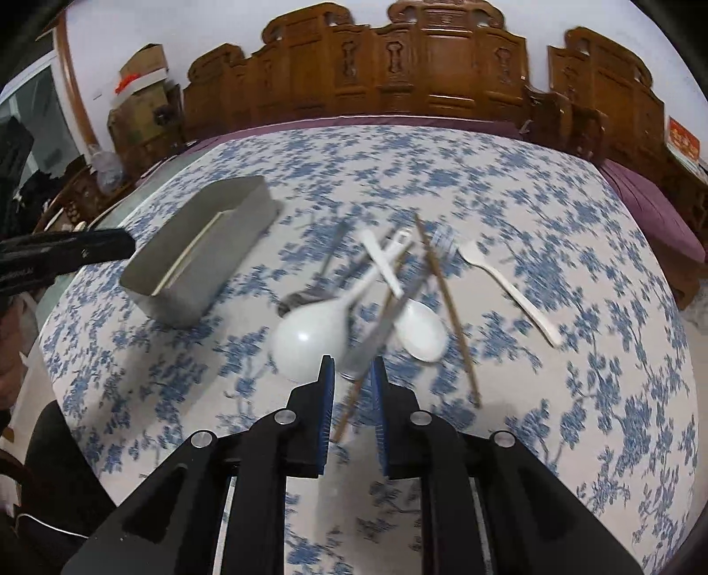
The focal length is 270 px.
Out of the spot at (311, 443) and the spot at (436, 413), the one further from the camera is the spot at (436, 413).
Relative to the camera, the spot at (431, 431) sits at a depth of 0.072 meters.
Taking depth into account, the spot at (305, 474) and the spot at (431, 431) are 0.038 meters apart.
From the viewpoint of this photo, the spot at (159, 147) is 1.297 meters away.
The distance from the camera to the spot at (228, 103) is 1.247 meters.
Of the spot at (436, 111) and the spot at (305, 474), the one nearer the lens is the spot at (305, 474).
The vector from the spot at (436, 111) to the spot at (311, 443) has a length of 1.284 meters.
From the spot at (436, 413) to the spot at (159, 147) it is 2.094 meters.
